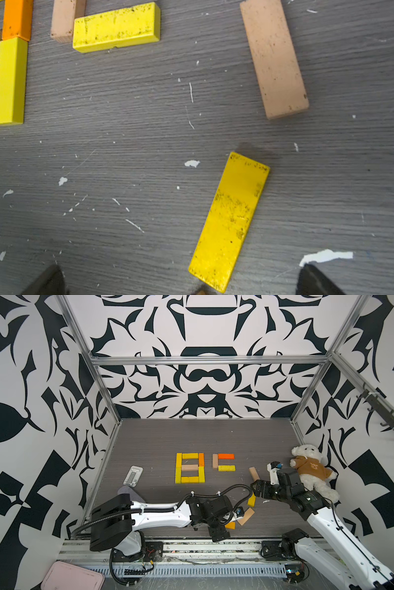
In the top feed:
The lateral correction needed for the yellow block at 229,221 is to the right.
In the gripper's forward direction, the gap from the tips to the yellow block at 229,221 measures 84 mm.
